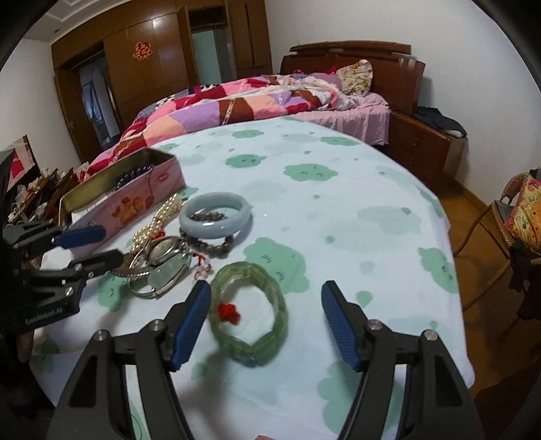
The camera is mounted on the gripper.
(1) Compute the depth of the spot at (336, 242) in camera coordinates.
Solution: The distance from the camera to the spot at (336, 242) is 17.0 centimetres.
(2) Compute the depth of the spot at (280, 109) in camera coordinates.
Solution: The distance from the camera to the spot at (280, 109) is 100.8 centimetres.
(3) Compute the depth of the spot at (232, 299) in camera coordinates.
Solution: The distance from the camera to the spot at (232, 299) is 14.6 centimetres.
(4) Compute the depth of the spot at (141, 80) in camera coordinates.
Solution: The distance from the camera to the spot at (141, 80) is 209.0 centimetres.
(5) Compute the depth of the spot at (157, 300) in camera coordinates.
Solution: The distance from the camera to the spot at (157, 300) is 15.2 centimetres.
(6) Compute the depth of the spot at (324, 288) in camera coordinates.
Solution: The distance from the camera to the spot at (324, 288) is 11.2 centimetres.
